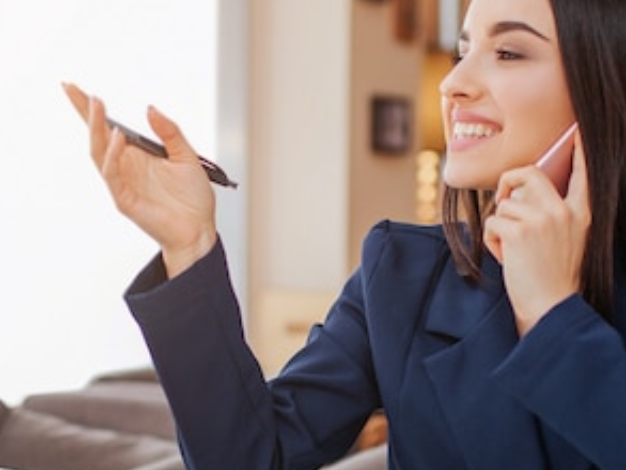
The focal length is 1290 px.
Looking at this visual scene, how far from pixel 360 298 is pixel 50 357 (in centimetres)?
300

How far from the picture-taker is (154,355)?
4.24 feet

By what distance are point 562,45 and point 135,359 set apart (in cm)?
361

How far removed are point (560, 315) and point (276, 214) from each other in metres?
4.03

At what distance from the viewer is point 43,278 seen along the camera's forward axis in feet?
14.2

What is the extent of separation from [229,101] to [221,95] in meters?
0.05

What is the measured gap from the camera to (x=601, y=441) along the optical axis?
1120 millimetres

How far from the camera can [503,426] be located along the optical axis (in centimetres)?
131

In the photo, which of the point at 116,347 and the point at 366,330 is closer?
the point at 366,330

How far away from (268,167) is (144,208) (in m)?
3.92

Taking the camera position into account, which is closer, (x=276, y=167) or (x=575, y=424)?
(x=575, y=424)

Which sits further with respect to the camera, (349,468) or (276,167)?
(276,167)

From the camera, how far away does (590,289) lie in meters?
1.35

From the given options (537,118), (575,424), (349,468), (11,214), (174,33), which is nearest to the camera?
(575,424)

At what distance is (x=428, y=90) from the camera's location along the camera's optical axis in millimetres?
5865

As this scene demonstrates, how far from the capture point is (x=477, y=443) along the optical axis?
4.34 feet

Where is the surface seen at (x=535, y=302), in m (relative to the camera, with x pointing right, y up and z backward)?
(0.20, -0.06, -1.18)

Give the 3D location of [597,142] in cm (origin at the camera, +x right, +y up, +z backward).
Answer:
(30, 10, -135)

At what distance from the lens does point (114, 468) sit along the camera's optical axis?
8.27 feet

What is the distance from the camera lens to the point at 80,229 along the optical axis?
14.7ft

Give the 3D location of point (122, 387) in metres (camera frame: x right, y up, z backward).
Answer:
(-0.47, -0.38, -3.16)

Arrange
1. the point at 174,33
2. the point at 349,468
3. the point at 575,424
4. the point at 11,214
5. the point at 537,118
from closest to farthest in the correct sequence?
the point at 575,424 < the point at 537,118 < the point at 349,468 < the point at 11,214 < the point at 174,33

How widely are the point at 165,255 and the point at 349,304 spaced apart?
33 cm
